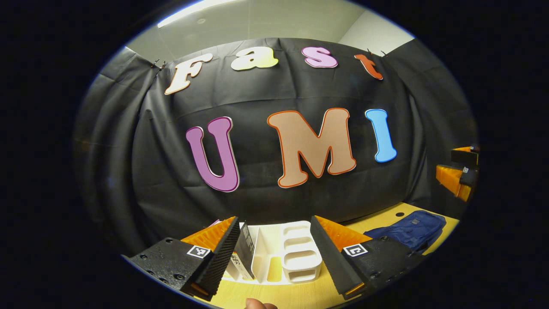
Need depth of point 157,162 from the camera. 19.7 inches.
What's the as-the-crow-flies distance from point 291,241 to point 288,206? 8.1 inches.
distance from camera to point 265,102? 21.1 inches.
How far is point 214,91 from me, looking through this camera? 21.6 inches.
Does the camera see point 291,241 at a greater distance than point 245,95? Nope.
